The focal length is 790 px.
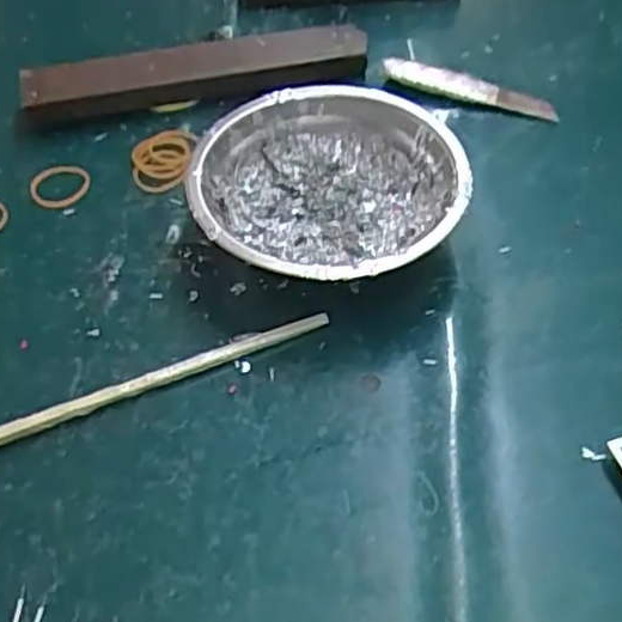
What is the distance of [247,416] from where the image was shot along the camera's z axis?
33.0 centimetres

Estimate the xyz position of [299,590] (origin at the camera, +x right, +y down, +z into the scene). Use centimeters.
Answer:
(-0.4, 10.1, 28.7)

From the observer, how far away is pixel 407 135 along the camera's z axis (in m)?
0.390

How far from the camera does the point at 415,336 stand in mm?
351

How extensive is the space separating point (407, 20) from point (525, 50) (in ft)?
0.273

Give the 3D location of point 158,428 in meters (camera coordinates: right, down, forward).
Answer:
(-0.063, 0.048, 0.325)

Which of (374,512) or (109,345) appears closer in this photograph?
(374,512)

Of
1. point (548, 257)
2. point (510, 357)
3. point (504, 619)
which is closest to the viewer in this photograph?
point (504, 619)

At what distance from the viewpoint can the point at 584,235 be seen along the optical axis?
386mm

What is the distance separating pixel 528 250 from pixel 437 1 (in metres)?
0.220

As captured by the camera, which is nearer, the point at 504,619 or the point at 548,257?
the point at 504,619

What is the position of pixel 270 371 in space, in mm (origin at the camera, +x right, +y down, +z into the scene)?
(-17, 26, 344)

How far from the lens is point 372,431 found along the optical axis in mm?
323

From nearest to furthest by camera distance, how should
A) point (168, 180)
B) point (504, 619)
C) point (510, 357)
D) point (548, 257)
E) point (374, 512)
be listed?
point (504, 619) → point (374, 512) → point (510, 357) → point (548, 257) → point (168, 180)

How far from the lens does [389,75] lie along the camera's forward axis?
45.4 cm

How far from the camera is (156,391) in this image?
338 millimetres

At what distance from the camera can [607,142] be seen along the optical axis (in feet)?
1.386

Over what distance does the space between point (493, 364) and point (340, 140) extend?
147 mm

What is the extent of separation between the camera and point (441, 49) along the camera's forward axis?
0.481 metres

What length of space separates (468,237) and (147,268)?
157mm

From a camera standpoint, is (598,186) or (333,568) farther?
(598,186)

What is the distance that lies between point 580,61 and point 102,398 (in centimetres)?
33.6

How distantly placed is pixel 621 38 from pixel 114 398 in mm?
368
